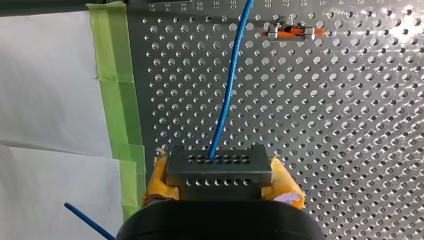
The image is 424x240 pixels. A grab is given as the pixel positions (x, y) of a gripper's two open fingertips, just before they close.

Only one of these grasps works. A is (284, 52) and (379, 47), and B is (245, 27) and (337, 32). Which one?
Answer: B

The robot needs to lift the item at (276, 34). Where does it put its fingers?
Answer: [[288, 52], [292, 8]]

